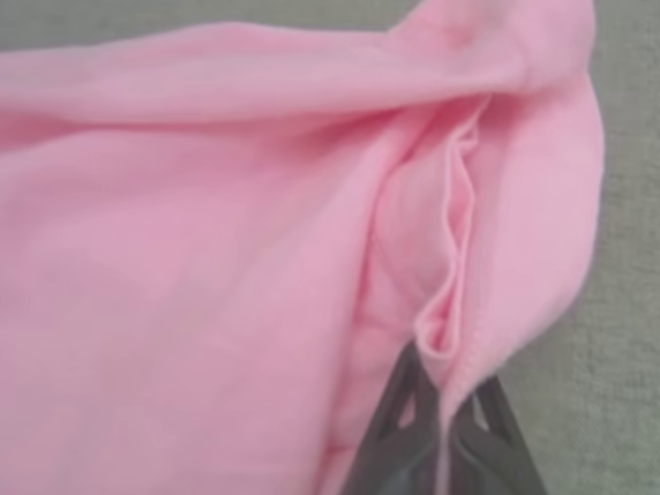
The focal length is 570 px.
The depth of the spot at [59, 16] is 20.0 cm.
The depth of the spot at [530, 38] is 12.5 cm.
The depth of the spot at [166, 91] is 14.8 cm.
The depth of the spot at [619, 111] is 14.4 cm.
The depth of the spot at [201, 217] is 14.6 cm.
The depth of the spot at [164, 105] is 14.8 cm.
